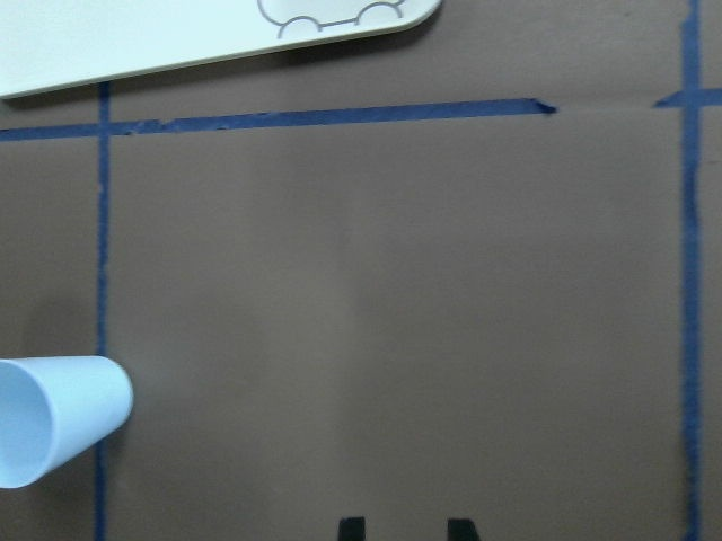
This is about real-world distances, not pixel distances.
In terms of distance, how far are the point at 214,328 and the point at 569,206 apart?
0.25 meters

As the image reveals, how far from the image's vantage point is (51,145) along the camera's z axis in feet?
1.32

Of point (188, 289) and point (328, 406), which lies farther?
point (188, 289)

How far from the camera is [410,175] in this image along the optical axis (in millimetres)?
337

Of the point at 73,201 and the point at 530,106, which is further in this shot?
the point at 73,201

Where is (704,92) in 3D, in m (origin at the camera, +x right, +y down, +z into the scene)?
(0.196, -0.101, 0.297)

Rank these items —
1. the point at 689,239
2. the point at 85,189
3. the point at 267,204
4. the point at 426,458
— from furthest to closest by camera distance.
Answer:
the point at 85,189, the point at 267,204, the point at 426,458, the point at 689,239

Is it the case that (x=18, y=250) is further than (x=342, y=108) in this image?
Yes

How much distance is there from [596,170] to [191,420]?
1.038 feet

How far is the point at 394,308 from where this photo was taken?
33.9cm

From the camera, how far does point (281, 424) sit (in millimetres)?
357

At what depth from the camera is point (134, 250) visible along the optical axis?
38.5cm

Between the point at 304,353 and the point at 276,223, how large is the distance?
9.1cm

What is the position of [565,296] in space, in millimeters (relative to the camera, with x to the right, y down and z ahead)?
(123, 17, 315)

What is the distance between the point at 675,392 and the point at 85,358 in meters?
0.38

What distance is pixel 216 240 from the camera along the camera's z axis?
0.37 metres

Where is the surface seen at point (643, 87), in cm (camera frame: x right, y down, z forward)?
(16.5, -10.6, 30.5)

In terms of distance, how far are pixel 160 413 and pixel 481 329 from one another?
0.24m

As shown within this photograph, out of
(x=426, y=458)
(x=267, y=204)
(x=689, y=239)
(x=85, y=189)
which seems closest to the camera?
(x=689, y=239)

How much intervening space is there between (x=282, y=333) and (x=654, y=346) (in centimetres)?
23.1

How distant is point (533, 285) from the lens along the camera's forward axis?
31.9 cm

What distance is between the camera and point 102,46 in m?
0.39

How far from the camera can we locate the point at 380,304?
0.34 m
